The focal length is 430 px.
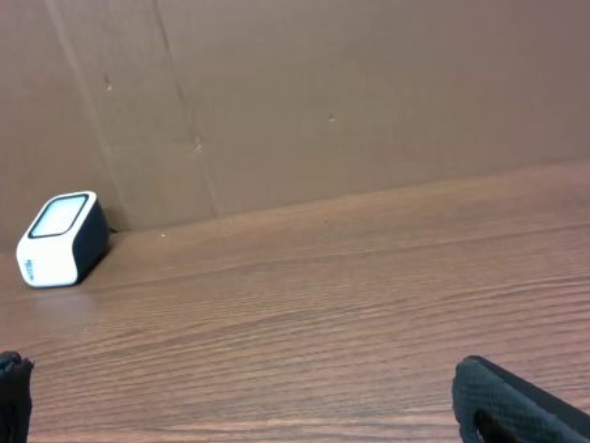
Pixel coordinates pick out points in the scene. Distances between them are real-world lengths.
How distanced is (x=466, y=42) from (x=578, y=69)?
0.143 metres

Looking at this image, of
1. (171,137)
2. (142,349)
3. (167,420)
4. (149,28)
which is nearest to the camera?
(167,420)

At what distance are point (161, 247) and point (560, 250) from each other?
474 mm

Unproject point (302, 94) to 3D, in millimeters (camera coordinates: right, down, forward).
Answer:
(8, -170, 572)

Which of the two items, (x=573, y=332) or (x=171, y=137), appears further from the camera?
(x=171, y=137)

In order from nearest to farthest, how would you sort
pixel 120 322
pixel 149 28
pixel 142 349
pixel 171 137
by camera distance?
pixel 142 349 → pixel 120 322 → pixel 149 28 → pixel 171 137

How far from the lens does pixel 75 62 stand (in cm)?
55.2

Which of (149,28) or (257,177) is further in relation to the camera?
(257,177)

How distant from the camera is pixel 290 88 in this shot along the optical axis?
1.862 feet

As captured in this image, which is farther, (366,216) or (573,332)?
(366,216)

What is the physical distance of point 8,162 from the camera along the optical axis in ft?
2.035

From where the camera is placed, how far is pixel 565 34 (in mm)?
539

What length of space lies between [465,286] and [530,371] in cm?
10.3

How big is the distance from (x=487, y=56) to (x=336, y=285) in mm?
352

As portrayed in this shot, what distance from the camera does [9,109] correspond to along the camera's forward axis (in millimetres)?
583

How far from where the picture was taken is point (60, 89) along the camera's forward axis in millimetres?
569

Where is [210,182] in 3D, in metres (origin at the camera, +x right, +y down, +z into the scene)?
(-0.127, -0.059, 0.629)

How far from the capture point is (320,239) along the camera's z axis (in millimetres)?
531

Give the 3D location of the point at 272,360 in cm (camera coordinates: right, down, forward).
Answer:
(-2.0, 11.7, 35.8)

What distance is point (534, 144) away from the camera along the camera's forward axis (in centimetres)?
59.9

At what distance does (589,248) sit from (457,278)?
0.126 meters

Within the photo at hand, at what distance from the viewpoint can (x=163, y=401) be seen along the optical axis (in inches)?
13.17

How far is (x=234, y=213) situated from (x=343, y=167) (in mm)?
179
